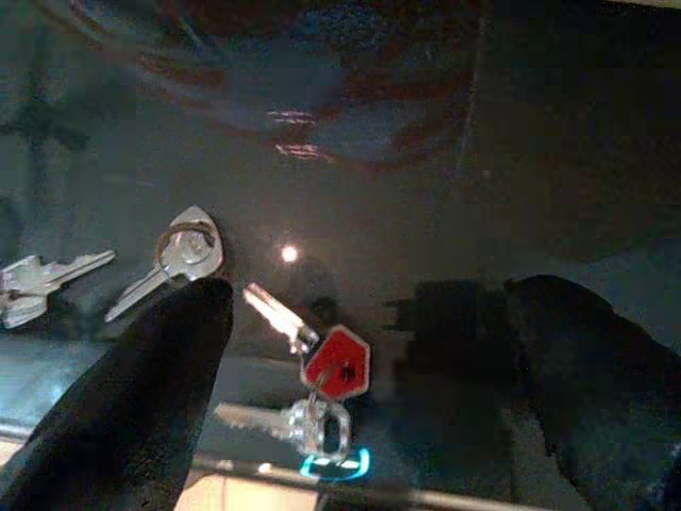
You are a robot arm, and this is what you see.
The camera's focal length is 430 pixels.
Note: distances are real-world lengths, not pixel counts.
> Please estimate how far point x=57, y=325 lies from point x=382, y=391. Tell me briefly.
118 mm
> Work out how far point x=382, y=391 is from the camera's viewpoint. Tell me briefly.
134 mm, roughly.
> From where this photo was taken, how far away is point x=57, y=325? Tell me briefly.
155 mm or so.
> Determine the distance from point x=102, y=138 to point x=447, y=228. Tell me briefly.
Roughly 128 mm.
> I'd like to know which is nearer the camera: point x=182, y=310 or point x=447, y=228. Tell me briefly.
Point x=182, y=310 sits closer.
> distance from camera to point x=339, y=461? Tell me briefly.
I'd say 132 mm.
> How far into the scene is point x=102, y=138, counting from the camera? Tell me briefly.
158 mm from the camera.
